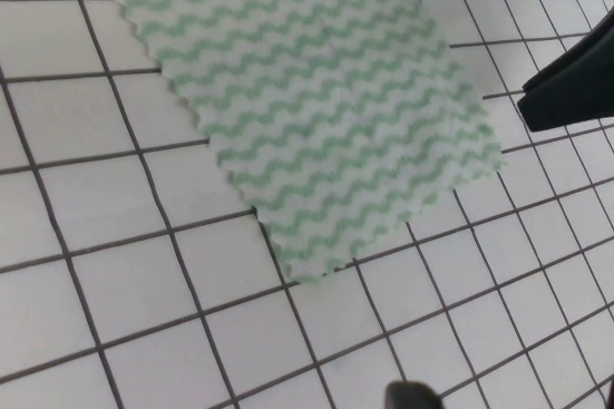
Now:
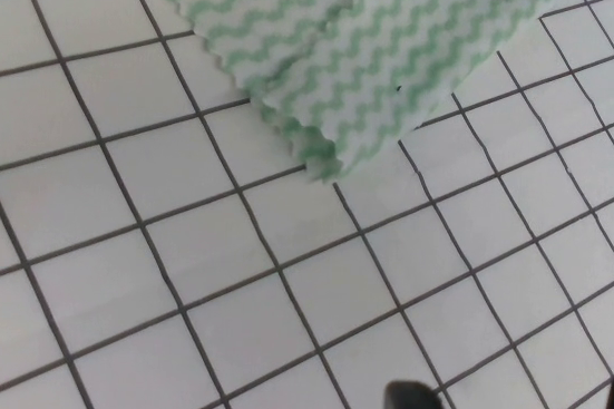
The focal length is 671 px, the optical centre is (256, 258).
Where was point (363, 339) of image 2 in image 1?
[246, 309]
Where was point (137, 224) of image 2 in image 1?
[30, 166]
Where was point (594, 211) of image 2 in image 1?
[469, 226]
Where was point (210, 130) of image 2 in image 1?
[117, 92]
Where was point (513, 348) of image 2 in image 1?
[384, 337]
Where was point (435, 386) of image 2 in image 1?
[309, 362]
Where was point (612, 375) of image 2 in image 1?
[472, 374]
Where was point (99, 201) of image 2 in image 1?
out of view
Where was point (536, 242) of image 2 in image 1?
[415, 245]
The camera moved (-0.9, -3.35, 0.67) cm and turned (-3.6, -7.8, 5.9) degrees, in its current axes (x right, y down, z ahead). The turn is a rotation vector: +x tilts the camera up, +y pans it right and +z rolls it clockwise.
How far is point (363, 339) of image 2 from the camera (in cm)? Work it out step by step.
Match in image 1: (246, 309)
Lens distortion: small
With the camera's turn undone = (246, 309) rotated by (3.6, 7.8, -5.9) degrees = (341, 263)
Parallax in y = 263 - 339 = -76 px
Pixels from centre = 263 - 258 = 5 px
Depth = (focal length * move down - pixels from centre * move ahead) / parallax = (671 * (-3.35) - 5 * 0.67) / (-76) = (-2247.85 - 3.35) / (-76) = -2251.2 / (-76) = 29.6 cm
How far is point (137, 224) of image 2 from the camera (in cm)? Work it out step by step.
Match in image 1: (30, 166)
Lens distortion: small
With the camera's turn undone = (30, 166) rotated by (3.6, 7.8, -5.9) degrees = (116, 145)
Parallax in y = 145 - 224 = -79 px
Pixels from centre = 145 - 258 = -113 px
Depth = (focal length * move down - pixels from centre * move ahead) / parallax = (671 * (-3.35) - (-113) * 0.67) / (-79) = (-2247.85 - (-75.71)) / (-79) = -2172.14 / (-79) = 27.5 cm
